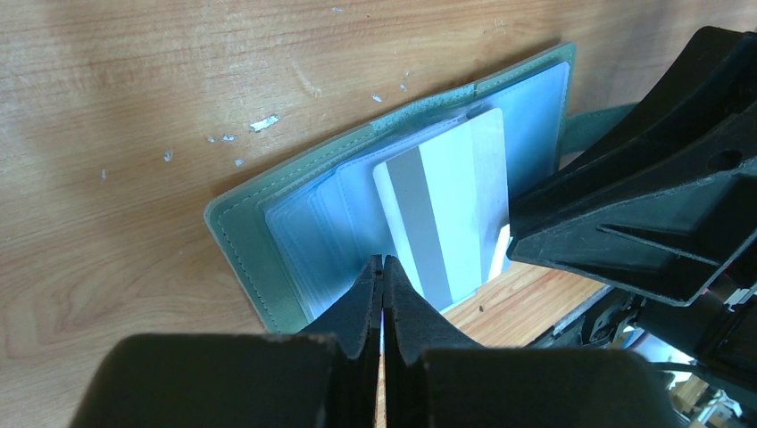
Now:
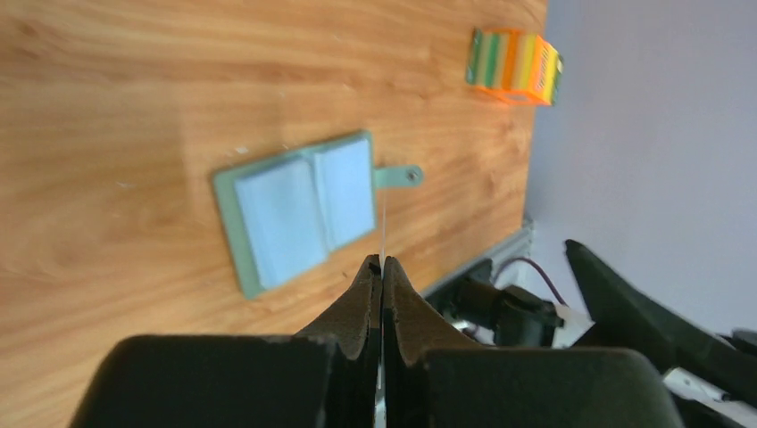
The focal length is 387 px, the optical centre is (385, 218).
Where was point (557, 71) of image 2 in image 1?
out of view
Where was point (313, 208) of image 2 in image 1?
[436, 228]
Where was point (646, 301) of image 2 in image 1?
moved
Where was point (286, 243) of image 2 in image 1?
hidden
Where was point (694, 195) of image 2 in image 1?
out of view
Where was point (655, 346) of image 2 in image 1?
out of view
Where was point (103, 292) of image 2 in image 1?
out of view
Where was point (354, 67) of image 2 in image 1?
out of view
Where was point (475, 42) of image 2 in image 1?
out of view
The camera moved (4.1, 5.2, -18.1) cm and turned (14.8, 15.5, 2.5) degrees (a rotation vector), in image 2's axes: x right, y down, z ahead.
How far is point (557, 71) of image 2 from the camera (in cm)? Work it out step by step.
In image 1: out of view, so can't triangulate
Depth by eye ≈ 55.9 cm
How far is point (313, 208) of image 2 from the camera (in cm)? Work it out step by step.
In image 1: (436, 228)
Lens distortion: small
Corrected for the turn = (436, 228) rotated by (-14.8, -15.5, -2.5) degrees = (333, 332)
Disparity in y = 332 - 208 = 124 px
Pixels from centre = 332 - 218 = 114 px
Depth = (focal length · move down - pixels from centre · move ahead) / disparity = (387 · 5.2 - 114 · (-18.1)) / 124 = (2012.4 - (-2063.4)) / 124 = 4075.8 / 124 = 32.9 cm
